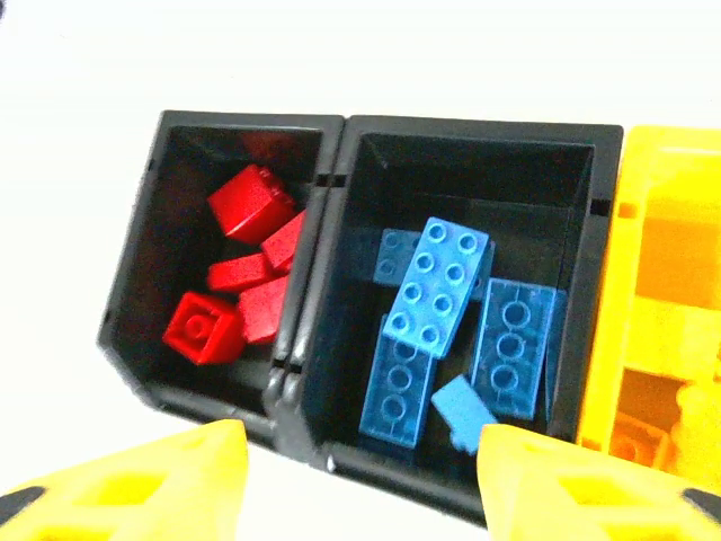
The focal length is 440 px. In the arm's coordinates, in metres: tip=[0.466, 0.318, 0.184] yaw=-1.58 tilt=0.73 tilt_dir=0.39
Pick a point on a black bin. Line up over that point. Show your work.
Black bin: at (473, 132)
Spot straight below the gripper: (455, 409)
Offset right in the picture ≈ 0.020 m
Offset up in the picture ≈ 0.119 m
Picture right, in the arm's axes = (cos(yaw), sin(yaw)) = (cos(-1.58), sin(-1.58)) = (-0.009, -1.000)
Picture up, in the arm's axes = (-sin(yaw), cos(yaw)) = (1.000, -0.009)
Move = offset right × picture right + offset up × picture up = 0.020 × (-0.009, -1.000) + 0.119 × (1.000, -0.009) = (0.119, -0.021) m
New position = tip + move = (0.466, 0.318) + (0.119, -0.021) = (0.585, 0.297) m
Length of the move = √(0.119² + (-0.021)²) = 0.121 m
Already lined up (within 0.02 m)? 0.121 ≥ 0.02, so no
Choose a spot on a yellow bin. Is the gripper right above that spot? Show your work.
Yellow bin: at (659, 225)
Spot straight below the gripper: (455, 409)
Offset right in the picture ≈ 0.104 m
Offset up in the picture ≈ 0.092 m
Picture right, in the arm's axes = (cos(yaw), sin(yaw)) = (cos(-1.58), sin(-1.58)) = (-0.009, -1.000)
Picture up, in the arm's axes = (-sin(yaw), cos(yaw)) = (1.000, -0.009)
Move = offset right × picture right + offset up × picture up = 0.104 × (-0.009, -1.000) + 0.092 × (1.000, -0.009) = (0.091, -0.105) m
New position = tip + move = (0.466, 0.318) + (0.091, -0.105) = (0.557, 0.213) m
Length of the move = √(0.091² + (-0.105)²) = 0.139 m
Lined up (within 0.02 m)? 0.139 ≥ 0.02, so no
